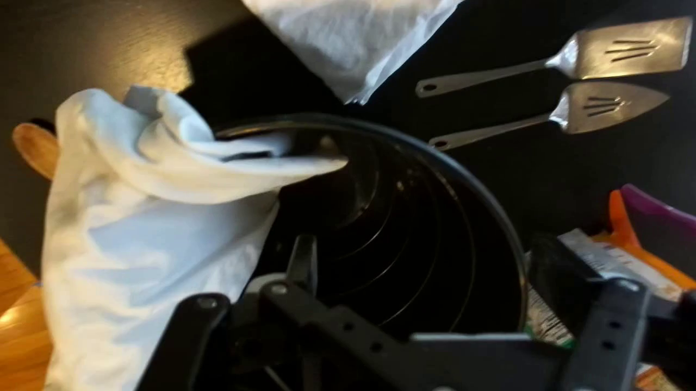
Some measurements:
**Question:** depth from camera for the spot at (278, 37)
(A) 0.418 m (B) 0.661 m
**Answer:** A

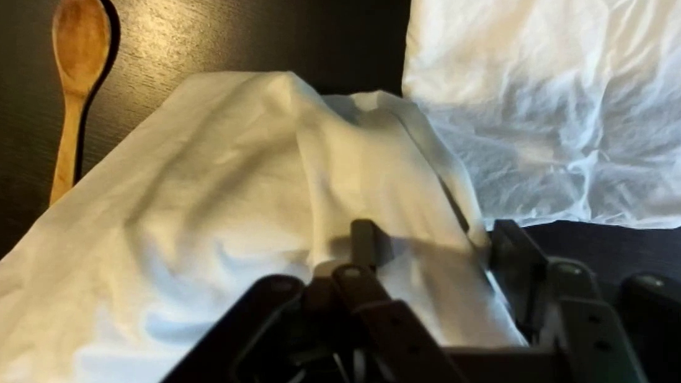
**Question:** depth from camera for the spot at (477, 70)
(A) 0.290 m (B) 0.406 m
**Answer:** B

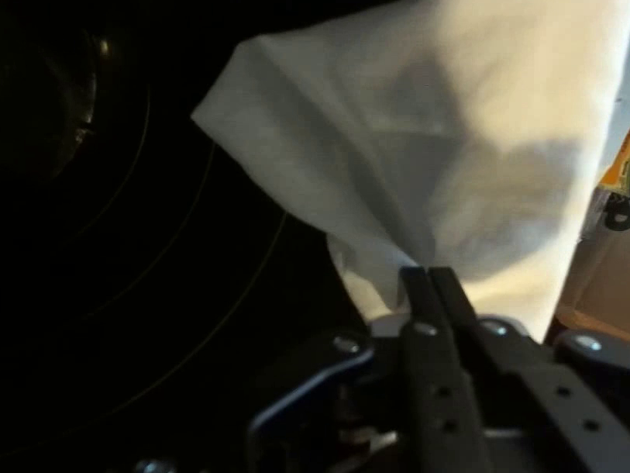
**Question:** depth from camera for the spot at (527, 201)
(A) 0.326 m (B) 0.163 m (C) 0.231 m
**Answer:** B

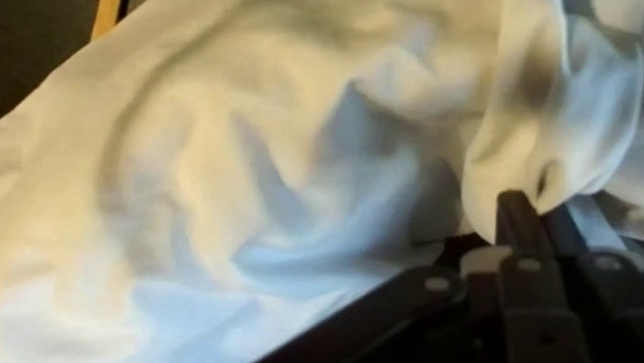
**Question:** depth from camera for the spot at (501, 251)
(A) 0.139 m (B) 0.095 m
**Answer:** A

